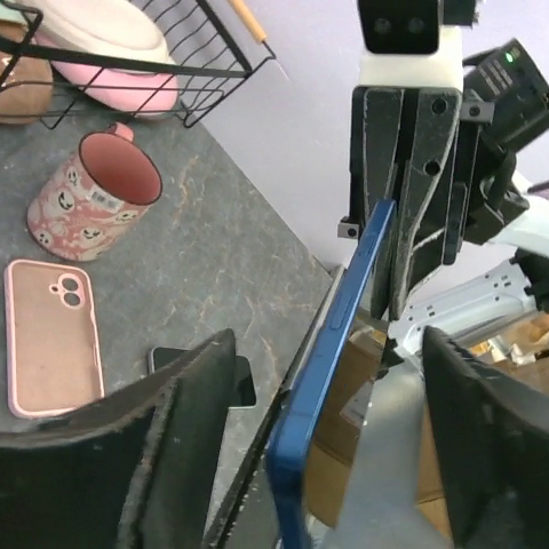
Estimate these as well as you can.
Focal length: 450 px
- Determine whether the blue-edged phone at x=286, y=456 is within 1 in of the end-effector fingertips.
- nope
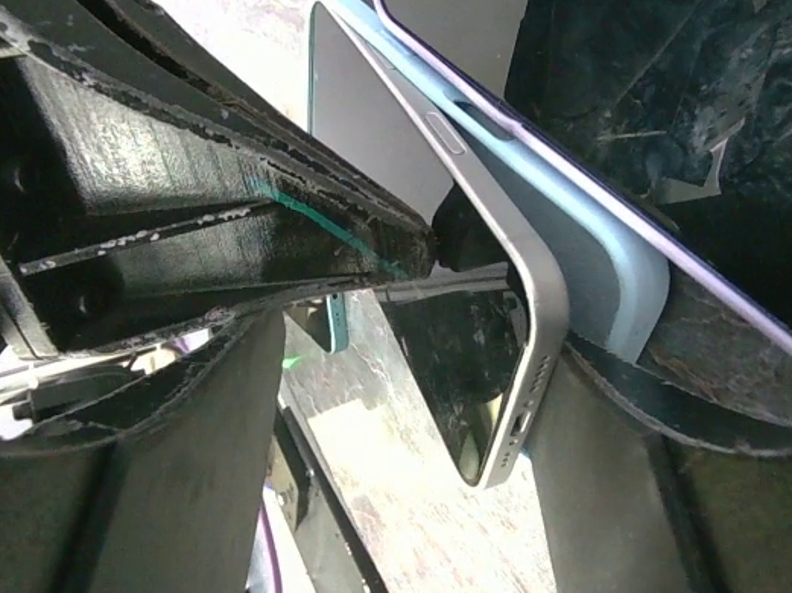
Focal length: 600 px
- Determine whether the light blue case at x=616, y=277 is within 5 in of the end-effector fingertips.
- yep
